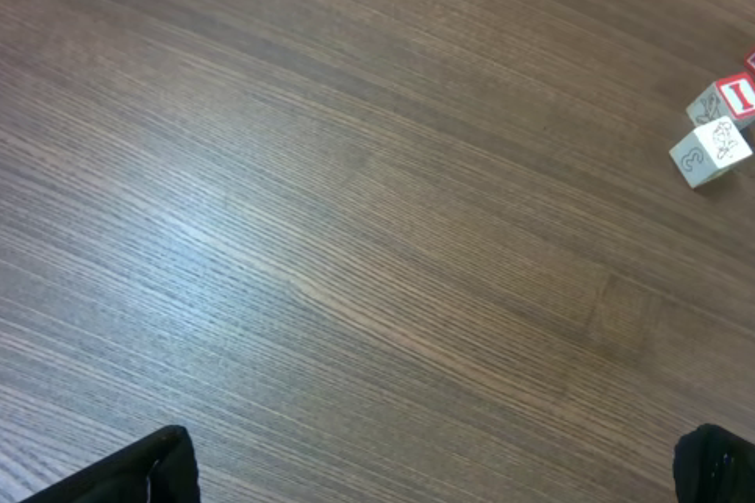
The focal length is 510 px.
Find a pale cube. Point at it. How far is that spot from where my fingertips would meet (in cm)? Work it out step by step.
Where the fingertips would meet: pixel (440, 453), depth ≈ 9.5 cm
Pale cube: pixel (713, 147), depth ≈ 31.3 cm
Ahead = object depth − fingertip depth = 31.3 − 9.5 = 21.8 cm
Right of the fingertips ≈ 16.7 cm
Down from the fingertips ≈ -11.2 cm
Distance = √(ahead² + right² + down²) = √(21.8² + 16.7² + (-11.2)²) = 29.7 cm
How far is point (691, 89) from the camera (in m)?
0.362
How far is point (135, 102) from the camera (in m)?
0.290
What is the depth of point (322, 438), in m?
0.255
